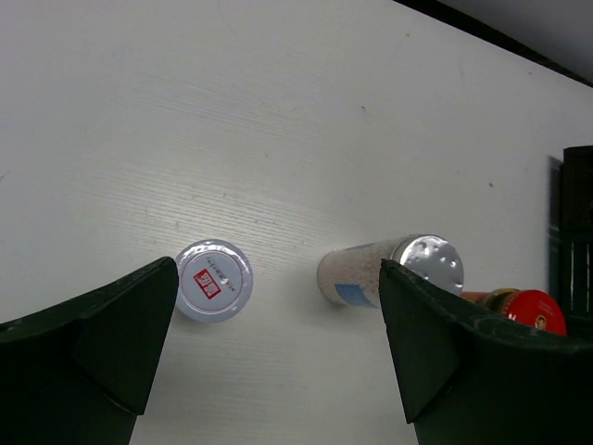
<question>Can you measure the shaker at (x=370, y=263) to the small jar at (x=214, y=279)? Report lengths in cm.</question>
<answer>about 12.3 cm</answer>
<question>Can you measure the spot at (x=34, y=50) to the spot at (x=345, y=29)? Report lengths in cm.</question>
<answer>about 34.0 cm</answer>
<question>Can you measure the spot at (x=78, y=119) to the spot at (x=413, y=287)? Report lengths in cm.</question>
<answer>about 35.5 cm</answer>
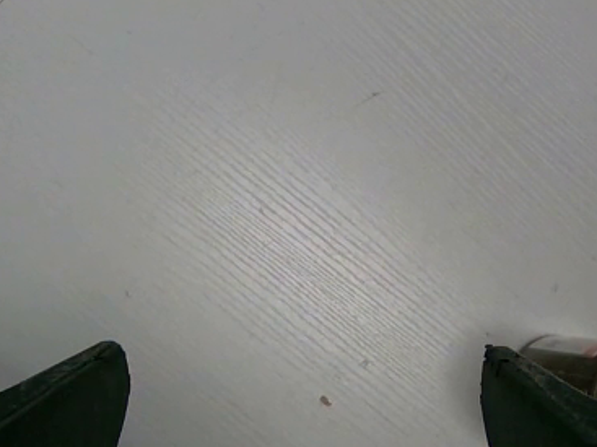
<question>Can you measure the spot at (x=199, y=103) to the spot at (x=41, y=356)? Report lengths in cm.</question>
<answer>about 14.9 cm</answer>
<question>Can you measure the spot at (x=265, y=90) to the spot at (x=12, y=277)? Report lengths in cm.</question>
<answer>about 15.8 cm</answer>
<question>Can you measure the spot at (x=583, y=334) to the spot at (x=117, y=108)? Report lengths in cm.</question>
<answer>about 29.0 cm</answer>
